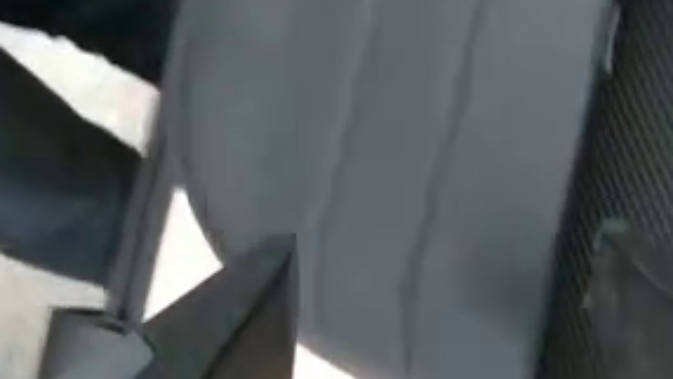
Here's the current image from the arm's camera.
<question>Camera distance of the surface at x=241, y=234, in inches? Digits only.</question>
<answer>8.2</answer>
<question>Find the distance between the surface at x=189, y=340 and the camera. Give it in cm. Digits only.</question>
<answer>7.2</answer>
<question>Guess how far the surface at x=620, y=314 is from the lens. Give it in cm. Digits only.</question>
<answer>9.4</answer>
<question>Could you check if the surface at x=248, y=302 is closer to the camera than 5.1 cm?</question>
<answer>no</answer>
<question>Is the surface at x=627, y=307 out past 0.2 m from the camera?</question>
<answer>no</answer>
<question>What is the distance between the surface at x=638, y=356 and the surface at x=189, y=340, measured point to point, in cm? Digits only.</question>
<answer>5.2</answer>
